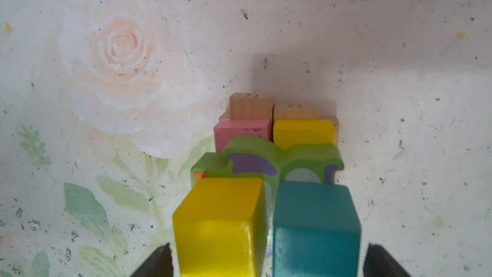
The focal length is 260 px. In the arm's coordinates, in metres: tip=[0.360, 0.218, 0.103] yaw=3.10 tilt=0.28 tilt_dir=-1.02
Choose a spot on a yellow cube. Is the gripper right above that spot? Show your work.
Yellow cube: at (220, 236)
Going straight down, the gripper lands at: (265, 260)
Error right in the picture ≈ -0.015 m
Error up in the picture ≈ 0.009 m
Picture right, in the arm's axes = (cos(yaw), sin(yaw)) = (cos(3.10), sin(3.10)) = (-0.999, 0.042)
Picture up, in the arm's axes = (-sin(yaw), cos(yaw)) = (-0.042, -0.999)
Move = error right × picture right + error up × picture up = -0.015 × (-0.999, 0.042) + 0.009 × (-0.042, -0.999) = (0.015, -0.010) m
New position = tip + move = (0.360, 0.218) + (0.015, -0.010) = (0.375, 0.208) m
Length of the move = √(0.015² + (-0.010)²) = 0.018 m
Lined up (within 0.02 m)? 0.018 < 0.02, so yes
